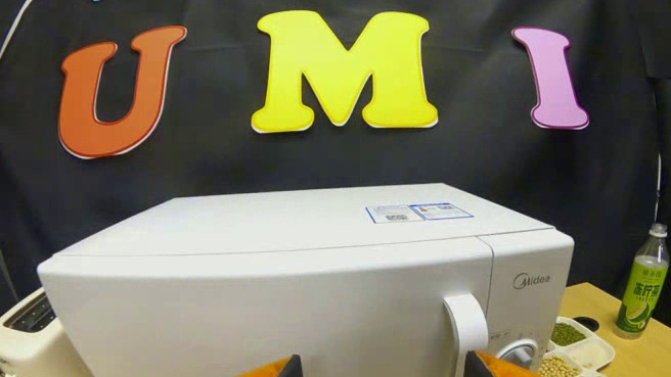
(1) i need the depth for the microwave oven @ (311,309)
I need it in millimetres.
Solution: 174 mm.
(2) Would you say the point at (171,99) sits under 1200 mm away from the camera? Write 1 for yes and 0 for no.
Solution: 1
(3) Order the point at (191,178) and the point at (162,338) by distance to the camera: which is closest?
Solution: The point at (162,338).
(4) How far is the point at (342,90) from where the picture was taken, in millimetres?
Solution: 567 mm.
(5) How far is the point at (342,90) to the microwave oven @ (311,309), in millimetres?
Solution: 482 mm.
